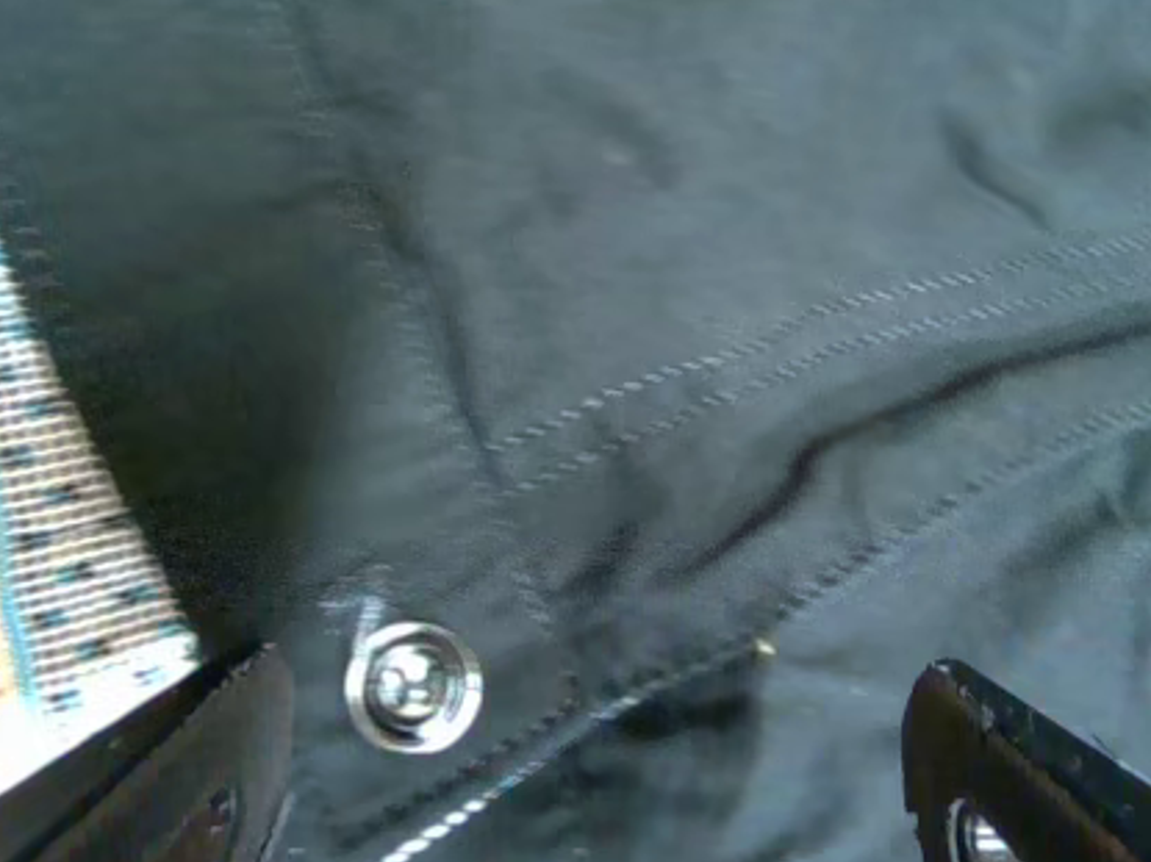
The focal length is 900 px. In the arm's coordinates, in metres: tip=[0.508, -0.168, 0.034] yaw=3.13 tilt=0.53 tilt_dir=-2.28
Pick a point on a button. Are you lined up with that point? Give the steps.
Button: at (414, 680)
Where the gripper would land: (501, 587)
Gap right in the picture ≈ -0.013 m
Gap up in the picture ≈ -0.012 m
Picture right, in the arm's axes = (cos(yaw), sin(yaw)) = (cos(3.13), sin(3.13)) = (-1.000, 0.012)
Picture up, in the arm's axes = (-sin(yaw), cos(yaw)) = (-0.012, -1.000)
Move = gap right * picture right + gap up * picture up = -0.013 * (-1.000, 0.012) + (-0.012) * (-0.012, -1.000) = (0.013, 0.012) m
Goal = tip + move = (0.508, -0.168) + (0.013, 0.012) = (0.521, -0.156) m
Length of the move = sqrt(0.013^2 + 0.012^2) = 0.018 m
Lined up (within 0.02 m)? 0.018 < 0.02, so yes
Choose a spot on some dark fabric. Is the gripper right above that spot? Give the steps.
Dark fabric: at (708, 261)
Where the gripper would land: (501, 587)
Gap right in the picture ≈ 0.032 m
Gap up in the picture ≈ 0.048 m
Picture right, in the arm's axes = (cos(yaw), sin(yaw)) = (cos(3.13), sin(3.13)) = (-1.000, 0.012)
Picture up, in the arm's axes = (-sin(yaw), cos(yaw)) = (-0.012, -1.000)
Move = gap right * picture right + gap up * picture up = 0.032 * (-1.000, 0.012) + 0.048 * (-0.012, -1.000) = (-0.033, -0.048) m
Goal = tip + move = (0.508, -0.168) + (-0.033, -0.048) = (0.475, -0.216) m
Length of the move = sqrt((-0.033)^2 + (-0.048)^2) = 0.058 m
Lined up (within 0.02 m)? 0.058 >= 0.02, so no
